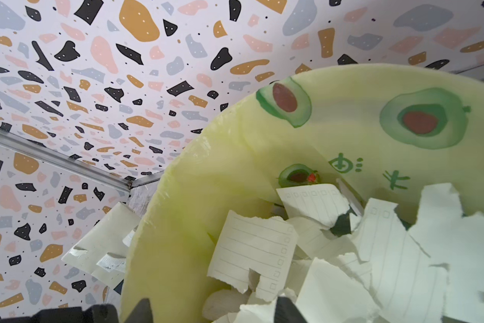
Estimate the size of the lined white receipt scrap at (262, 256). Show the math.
Physical size ~ 6.9 cm
Endpoints: (217, 241), (289, 265)
Size in pixels = sqrt((289 - 217)**2 + (265 - 241)**2) = 76 px
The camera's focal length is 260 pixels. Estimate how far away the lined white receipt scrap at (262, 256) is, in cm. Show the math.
Distance from the camera = focal length * physical size / size in pixels = 260 * 6.9 / 76 = 23.6 cm
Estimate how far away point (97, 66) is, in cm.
46.6
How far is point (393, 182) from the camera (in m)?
0.18
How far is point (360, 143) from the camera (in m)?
0.18
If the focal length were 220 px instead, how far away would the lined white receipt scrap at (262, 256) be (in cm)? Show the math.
Distance from the camera = focal length * physical size / size in pixels = 220 * 6.9 / 76 = 20.0 cm
